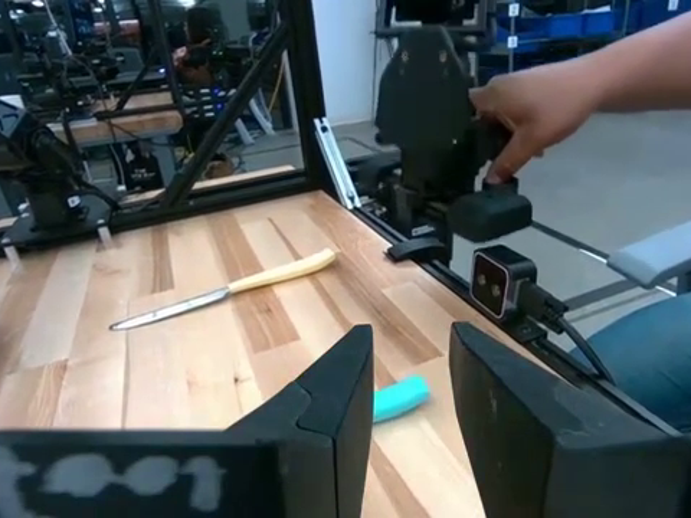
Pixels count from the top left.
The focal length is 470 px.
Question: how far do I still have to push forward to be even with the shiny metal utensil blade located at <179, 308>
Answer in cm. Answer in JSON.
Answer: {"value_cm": 29.8}

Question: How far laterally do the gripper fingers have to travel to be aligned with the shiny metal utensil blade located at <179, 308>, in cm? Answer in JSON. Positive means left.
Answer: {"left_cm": 19.4}

